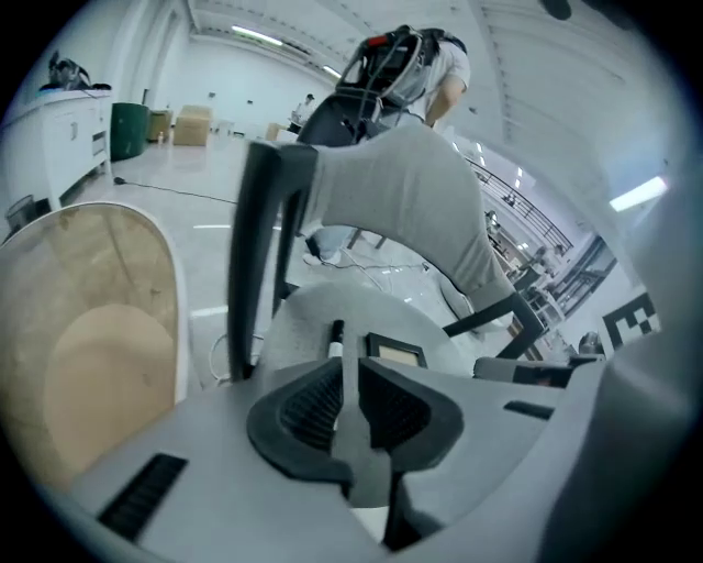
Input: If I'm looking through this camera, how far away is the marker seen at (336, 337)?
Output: It's about 0.214 metres away.
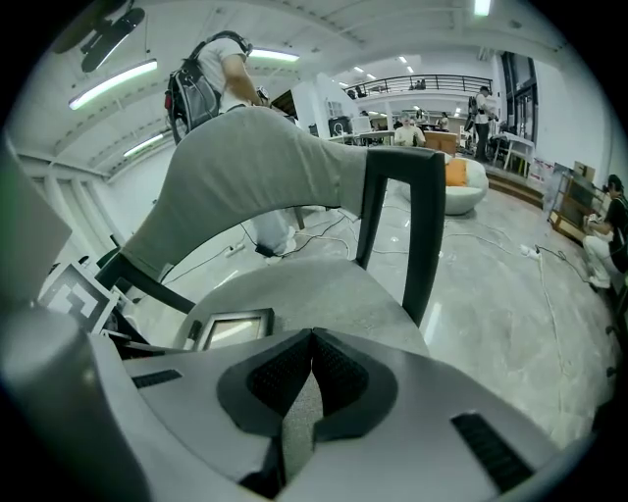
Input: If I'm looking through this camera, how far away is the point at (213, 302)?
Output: It's about 0.277 metres away.
